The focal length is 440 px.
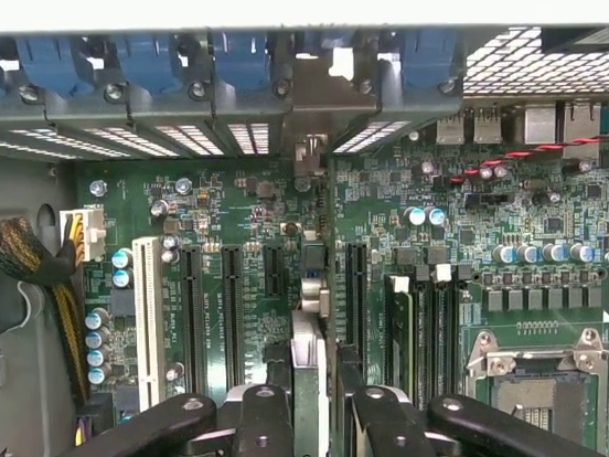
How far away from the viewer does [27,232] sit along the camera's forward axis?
145 mm

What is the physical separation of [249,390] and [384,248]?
0.412 ft

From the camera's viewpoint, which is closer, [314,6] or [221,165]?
[314,6]

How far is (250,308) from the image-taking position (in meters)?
0.218

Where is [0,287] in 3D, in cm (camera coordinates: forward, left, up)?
(15.8, 11.5, -2.2)

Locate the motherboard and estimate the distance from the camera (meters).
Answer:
[234,205], 0.214 meters

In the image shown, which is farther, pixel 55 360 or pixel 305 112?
pixel 55 360

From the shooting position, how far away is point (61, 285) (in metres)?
0.186

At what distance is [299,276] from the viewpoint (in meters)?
0.218

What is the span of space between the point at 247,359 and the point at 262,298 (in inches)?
1.25

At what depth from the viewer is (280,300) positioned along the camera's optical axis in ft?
0.718

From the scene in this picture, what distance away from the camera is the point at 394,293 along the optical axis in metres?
0.208

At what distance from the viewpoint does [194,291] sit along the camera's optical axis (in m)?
0.214

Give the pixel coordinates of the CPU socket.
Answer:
(536, 394)

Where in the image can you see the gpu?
(310, 321)

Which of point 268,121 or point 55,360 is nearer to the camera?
point 268,121

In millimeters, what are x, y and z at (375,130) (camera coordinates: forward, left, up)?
(138, -22, 31)

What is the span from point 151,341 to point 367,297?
0.108 meters

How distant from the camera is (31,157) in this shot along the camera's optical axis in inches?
6.68

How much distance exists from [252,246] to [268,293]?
24mm
